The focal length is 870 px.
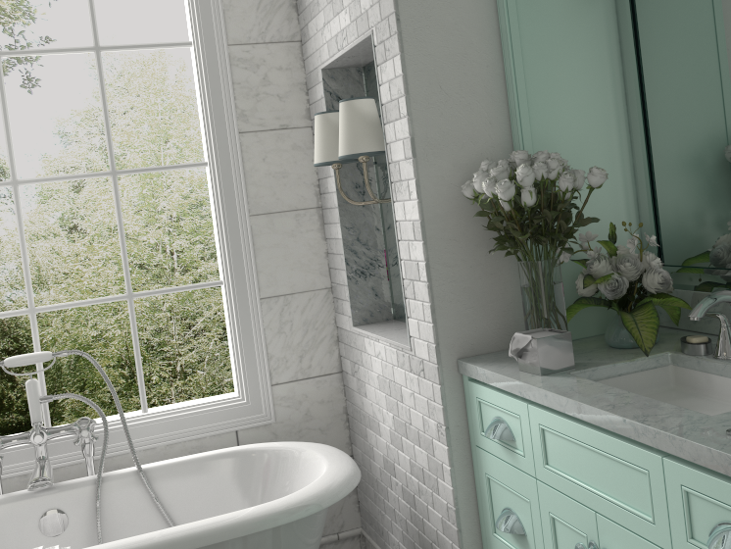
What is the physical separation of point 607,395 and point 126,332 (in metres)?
7.13

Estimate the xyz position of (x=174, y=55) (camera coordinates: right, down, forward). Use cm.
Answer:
(-190, -218, 864)

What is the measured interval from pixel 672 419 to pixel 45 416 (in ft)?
8.70

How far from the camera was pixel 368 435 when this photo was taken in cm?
370

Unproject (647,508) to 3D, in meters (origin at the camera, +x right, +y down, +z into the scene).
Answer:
(0.62, 0.52, 1.92)

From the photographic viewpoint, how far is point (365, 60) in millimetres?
3483

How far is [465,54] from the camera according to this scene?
2.79 meters

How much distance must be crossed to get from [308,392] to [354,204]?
0.96 metres

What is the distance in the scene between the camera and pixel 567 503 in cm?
226

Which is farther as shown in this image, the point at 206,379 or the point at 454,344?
the point at 206,379

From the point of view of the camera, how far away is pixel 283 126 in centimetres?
384

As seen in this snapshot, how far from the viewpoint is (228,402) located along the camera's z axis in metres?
3.83

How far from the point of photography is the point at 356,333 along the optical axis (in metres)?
3.68

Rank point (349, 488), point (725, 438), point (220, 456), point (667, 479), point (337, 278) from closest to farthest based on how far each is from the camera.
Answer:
point (725, 438) < point (667, 479) < point (349, 488) < point (220, 456) < point (337, 278)

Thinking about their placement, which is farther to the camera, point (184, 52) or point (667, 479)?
point (184, 52)

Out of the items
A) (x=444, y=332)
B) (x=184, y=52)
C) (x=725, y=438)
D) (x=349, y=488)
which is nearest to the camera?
(x=725, y=438)

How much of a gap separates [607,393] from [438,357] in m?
0.75

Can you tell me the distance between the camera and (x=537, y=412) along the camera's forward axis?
2.35m

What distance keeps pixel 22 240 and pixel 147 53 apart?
5.43m

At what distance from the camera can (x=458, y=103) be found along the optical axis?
278 centimetres

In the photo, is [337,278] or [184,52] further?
[184,52]

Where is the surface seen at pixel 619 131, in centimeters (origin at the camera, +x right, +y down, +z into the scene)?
(87, -49, 290)

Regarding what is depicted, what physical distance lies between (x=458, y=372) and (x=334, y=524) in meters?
1.49
